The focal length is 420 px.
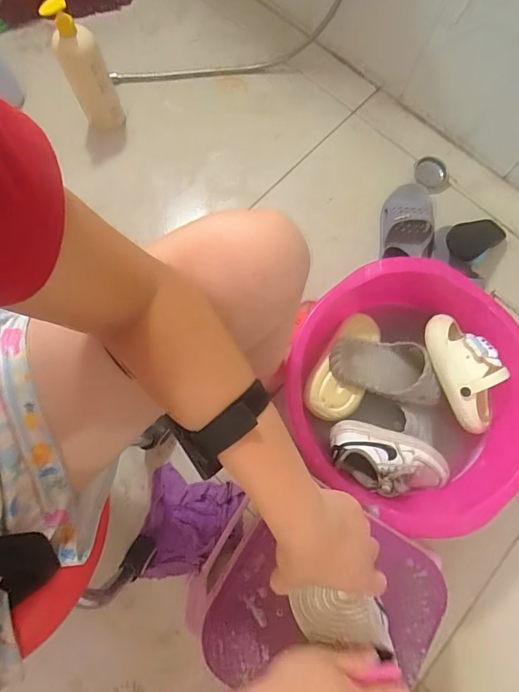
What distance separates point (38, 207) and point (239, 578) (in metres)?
0.462

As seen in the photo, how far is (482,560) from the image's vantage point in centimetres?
76.3

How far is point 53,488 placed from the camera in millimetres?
430

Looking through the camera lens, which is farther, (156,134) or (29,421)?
(156,134)

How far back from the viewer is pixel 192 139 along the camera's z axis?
1012 mm

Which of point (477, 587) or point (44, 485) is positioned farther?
point (477, 587)

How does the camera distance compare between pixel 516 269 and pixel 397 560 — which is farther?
pixel 516 269

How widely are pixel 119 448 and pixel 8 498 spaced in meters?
0.105

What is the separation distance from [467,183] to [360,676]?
974mm

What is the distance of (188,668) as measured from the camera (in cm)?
72.0

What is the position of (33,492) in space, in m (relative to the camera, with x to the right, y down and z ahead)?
(-0.215, 0.138, 0.416)

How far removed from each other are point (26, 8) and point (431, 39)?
91.0 cm

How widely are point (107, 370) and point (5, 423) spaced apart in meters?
0.095

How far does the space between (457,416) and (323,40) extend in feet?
2.948

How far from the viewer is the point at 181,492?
2.530 feet

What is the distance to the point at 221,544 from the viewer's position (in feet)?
2.380

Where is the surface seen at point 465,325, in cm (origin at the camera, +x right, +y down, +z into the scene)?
(35.5, -3.8, 72.2)

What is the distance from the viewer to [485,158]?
93.3 cm

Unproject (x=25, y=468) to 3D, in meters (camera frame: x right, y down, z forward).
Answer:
(-0.216, 0.112, 0.401)

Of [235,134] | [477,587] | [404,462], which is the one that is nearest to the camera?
[404,462]

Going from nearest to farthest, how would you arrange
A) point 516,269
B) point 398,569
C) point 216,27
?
1. point 398,569
2. point 516,269
3. point 216,27

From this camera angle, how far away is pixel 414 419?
0.717 m

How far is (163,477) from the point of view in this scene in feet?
2.547
